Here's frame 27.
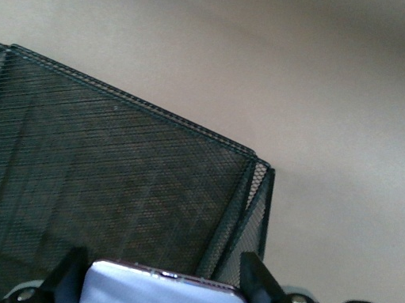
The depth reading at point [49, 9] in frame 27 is 10.2 in.
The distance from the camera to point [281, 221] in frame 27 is 11.9 in.
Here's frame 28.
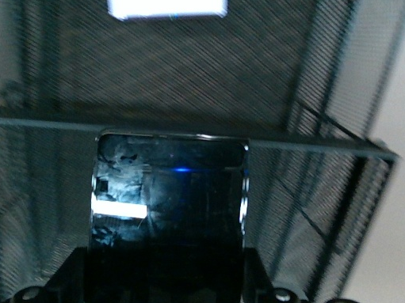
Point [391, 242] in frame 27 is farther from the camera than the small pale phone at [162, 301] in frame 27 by 7.5 in.
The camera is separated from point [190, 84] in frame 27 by 10.9 in.
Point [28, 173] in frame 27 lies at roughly 11.0 in from the camera.
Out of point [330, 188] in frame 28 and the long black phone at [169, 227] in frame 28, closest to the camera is the long black phone at [169, 227] in frame 28.
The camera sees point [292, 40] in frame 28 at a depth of 11.6 in.
